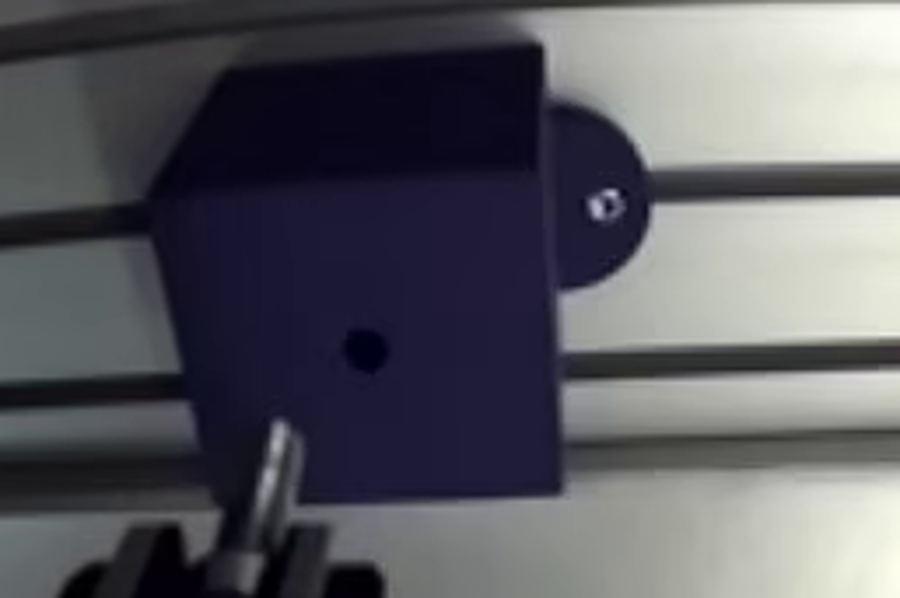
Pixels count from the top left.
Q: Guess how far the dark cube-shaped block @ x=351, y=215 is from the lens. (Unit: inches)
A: 9.6 in.
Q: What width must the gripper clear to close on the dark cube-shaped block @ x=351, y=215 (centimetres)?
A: 7.3 cm.
